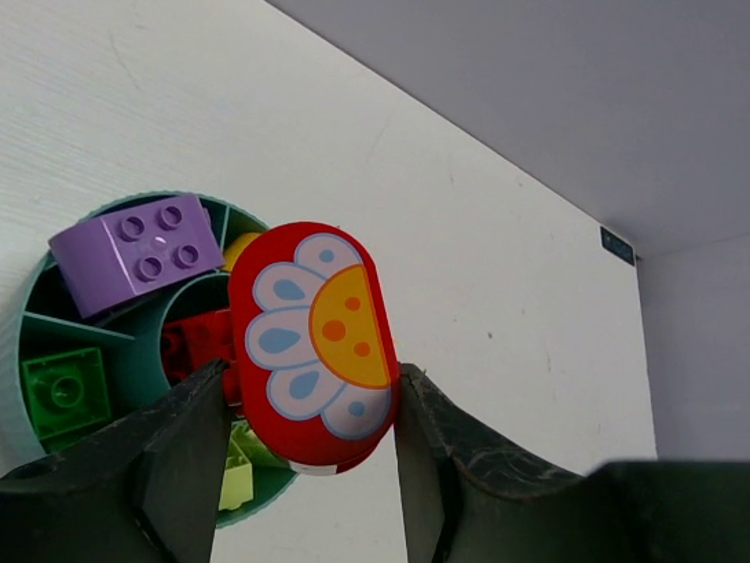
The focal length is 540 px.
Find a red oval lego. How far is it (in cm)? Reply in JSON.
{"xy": [319, 373], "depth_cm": 13.2}
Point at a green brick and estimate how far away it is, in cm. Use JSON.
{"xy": [65, 390], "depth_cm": 22.1}
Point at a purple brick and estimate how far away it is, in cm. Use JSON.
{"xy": [117, 256], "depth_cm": 19.5}
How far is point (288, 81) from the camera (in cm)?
42.7
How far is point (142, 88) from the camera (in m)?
0.34
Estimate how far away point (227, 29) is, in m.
0.40
